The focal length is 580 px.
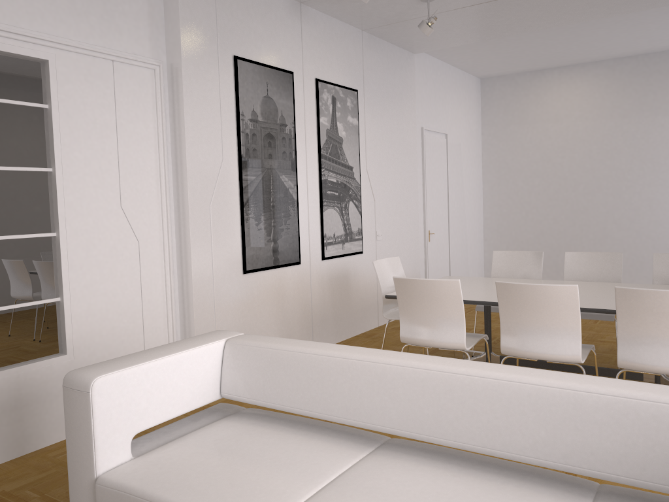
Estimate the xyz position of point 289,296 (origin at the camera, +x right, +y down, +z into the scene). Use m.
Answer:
(-0.42, 0.53, 5.31)

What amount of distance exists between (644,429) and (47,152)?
3.48m

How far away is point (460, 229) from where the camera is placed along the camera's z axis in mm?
9265

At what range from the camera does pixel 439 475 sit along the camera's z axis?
190 cm

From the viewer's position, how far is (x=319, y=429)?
233cm

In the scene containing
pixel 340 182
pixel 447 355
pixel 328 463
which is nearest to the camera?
pixel 328 463

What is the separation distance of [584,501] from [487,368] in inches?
18.5

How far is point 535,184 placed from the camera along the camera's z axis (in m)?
9.60

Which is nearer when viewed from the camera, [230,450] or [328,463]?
[328,463]

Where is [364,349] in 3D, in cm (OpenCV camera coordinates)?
(12, 43, 226)

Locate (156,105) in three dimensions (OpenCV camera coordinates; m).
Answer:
(-1.30, -0.98, 4.24)

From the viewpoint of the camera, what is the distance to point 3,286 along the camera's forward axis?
3392 millimetres

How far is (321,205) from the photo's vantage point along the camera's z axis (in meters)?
5.71

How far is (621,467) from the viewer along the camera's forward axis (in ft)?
5.40

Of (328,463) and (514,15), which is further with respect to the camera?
(514,15)

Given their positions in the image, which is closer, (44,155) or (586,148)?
(44,155)

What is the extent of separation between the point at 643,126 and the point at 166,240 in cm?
752

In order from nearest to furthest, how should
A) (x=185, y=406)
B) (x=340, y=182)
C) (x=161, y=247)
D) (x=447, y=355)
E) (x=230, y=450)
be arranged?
(x=230, y=450)
(x=185, y=406)
(x=161, y=247)
(x=447, y=355)
(x=340, y=182)

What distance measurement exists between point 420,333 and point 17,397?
2507mm

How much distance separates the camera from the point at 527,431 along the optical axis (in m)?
1.79

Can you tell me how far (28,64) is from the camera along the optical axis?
3507 millimetres

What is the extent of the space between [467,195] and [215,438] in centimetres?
783

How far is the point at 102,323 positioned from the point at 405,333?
204 cm
